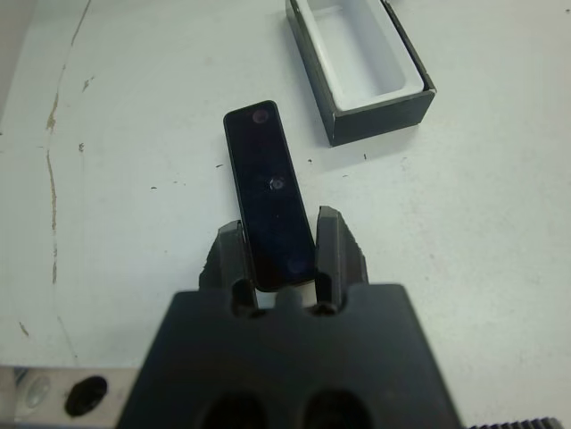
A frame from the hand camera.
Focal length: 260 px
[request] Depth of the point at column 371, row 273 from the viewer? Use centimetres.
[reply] 11.9 centimetres
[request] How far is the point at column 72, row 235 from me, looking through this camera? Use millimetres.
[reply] 138 millimetres
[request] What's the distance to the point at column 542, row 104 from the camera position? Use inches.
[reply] 5.4 inches
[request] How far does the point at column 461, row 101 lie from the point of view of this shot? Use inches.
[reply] 5.6 inches
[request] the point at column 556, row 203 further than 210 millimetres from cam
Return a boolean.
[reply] False
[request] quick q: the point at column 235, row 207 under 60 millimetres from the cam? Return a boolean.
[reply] False
